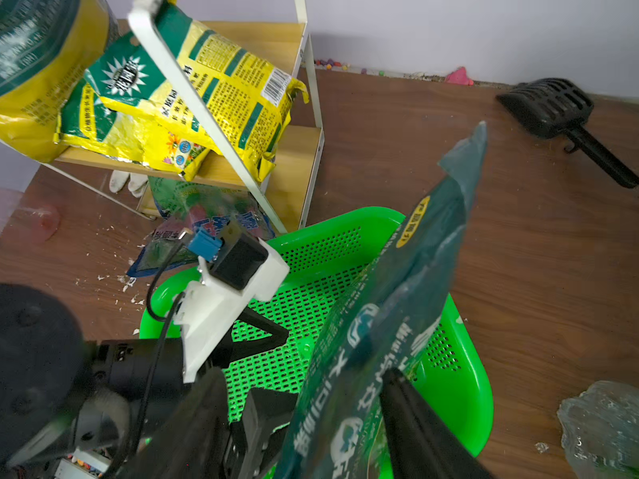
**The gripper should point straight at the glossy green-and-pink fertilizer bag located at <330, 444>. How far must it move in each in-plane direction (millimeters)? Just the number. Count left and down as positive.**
(-8, 5)

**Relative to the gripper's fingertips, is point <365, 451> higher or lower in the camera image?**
Lower

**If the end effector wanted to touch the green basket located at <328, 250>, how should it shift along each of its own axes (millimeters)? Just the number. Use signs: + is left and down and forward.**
(-33, 94, 254)

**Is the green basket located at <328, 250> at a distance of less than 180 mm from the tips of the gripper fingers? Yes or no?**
No

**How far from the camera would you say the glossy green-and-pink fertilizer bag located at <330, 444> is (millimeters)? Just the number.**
84

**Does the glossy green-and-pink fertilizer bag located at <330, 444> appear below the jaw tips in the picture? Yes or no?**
Yes

